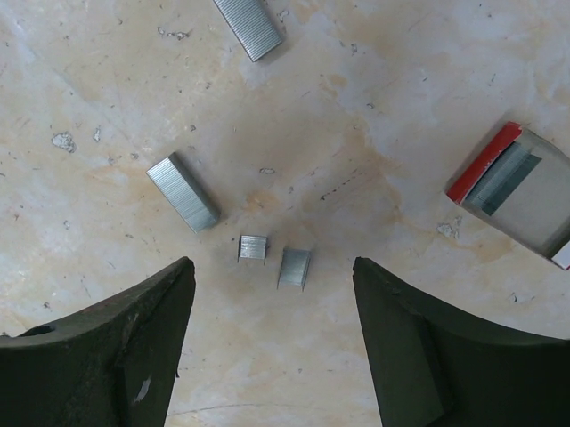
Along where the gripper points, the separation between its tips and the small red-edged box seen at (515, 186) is 21 millimetres.
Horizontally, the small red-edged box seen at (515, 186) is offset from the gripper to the right.
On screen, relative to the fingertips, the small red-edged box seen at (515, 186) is higher.
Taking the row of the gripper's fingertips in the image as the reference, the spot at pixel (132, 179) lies above it.
